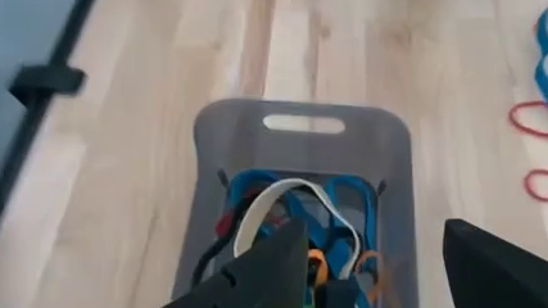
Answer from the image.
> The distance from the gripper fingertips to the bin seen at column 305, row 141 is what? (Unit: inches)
7.8 in.
